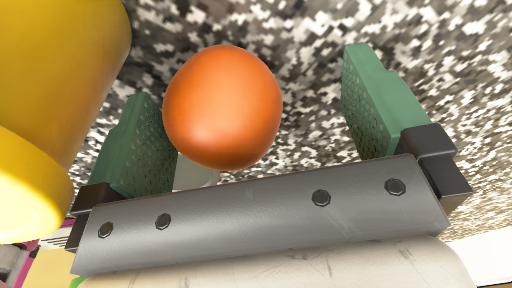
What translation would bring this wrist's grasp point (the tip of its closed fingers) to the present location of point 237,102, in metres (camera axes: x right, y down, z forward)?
(-0.004, 0.008, -0.037)

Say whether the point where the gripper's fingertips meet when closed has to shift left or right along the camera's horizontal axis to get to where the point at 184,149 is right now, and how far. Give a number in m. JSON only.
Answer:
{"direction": "left", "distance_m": 0.025}

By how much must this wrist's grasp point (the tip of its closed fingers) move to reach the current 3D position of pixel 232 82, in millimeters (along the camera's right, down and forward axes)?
(-5, 0, -36)

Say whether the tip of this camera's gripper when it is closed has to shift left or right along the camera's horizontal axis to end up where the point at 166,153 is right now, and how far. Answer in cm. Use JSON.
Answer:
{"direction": "left", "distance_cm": 4.3}

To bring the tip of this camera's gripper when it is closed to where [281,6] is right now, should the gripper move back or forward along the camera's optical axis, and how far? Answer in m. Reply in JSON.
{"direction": "back", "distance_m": 0.022}

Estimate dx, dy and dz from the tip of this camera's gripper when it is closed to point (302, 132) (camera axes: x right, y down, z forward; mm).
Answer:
(37, 15, 47)

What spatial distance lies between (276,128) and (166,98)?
4.9cm

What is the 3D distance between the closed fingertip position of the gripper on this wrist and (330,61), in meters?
0.047

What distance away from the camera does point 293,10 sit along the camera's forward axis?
0.356 feet

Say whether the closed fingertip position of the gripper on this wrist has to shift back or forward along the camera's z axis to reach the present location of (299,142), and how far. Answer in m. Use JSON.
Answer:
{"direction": "forward", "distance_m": 0.056}

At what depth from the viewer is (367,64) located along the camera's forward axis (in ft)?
0.318

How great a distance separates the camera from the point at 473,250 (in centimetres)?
84.1

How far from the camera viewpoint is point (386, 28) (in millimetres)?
118

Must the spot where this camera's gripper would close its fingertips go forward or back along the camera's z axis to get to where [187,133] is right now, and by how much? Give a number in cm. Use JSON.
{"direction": "back", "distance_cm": 3.6}

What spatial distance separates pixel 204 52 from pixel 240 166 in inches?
1.95

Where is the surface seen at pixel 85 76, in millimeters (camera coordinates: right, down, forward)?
(-53, -21, 77)

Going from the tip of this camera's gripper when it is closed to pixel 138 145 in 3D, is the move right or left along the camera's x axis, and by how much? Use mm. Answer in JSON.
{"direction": "left", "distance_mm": 47}

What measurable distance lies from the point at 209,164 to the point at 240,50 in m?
0.049

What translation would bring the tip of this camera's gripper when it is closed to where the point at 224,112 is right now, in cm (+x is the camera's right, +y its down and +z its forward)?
(-0.8, 1.2, -3.8)

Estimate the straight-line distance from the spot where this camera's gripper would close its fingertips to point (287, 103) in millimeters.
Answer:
33
